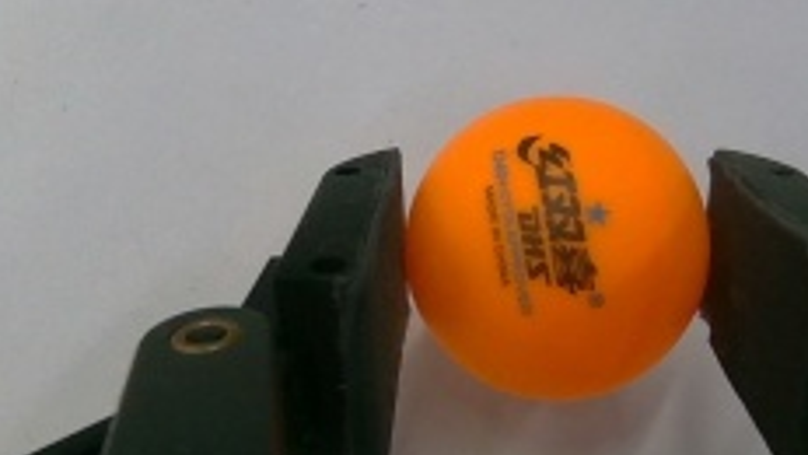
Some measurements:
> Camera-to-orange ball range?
0.082 meters
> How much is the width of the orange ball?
0.037 meters
